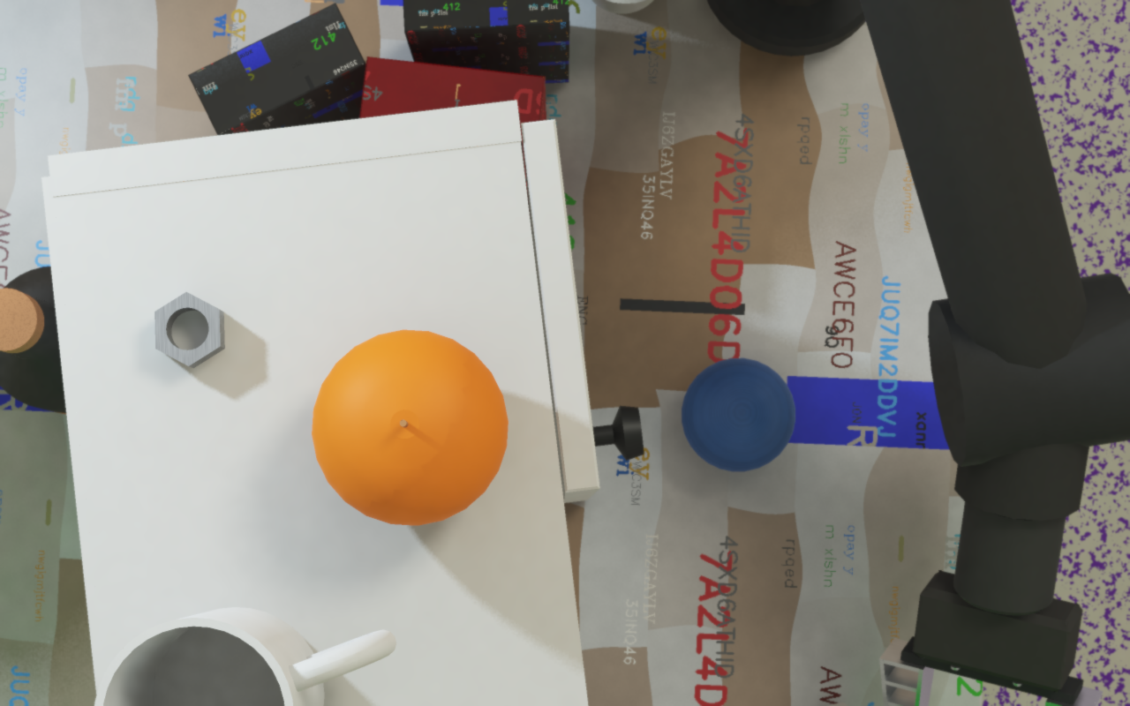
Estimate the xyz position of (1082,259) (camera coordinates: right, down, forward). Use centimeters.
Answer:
(50.5, -9.2, 240.6)

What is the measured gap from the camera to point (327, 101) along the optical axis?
137.2cm

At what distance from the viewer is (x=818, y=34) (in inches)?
57.38

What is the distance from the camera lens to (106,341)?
0.99 meters

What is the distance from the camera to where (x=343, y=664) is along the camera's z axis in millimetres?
885

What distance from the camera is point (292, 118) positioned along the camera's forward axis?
1.37m

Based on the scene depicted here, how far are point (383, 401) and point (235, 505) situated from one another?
0.10m

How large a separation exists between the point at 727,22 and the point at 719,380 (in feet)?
0.72

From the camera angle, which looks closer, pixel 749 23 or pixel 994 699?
pixel 749 23

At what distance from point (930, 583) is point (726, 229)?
0.899ft

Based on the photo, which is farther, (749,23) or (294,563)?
(749,23)

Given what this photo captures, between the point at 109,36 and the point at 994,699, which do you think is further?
the point at 994,699

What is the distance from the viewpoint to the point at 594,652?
1.47 m

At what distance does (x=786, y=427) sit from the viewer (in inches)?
56.06

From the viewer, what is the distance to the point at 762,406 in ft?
4.63

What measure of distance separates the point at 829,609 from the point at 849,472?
0.08 meters

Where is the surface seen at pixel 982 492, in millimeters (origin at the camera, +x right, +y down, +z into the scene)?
(214, 72, 1267)
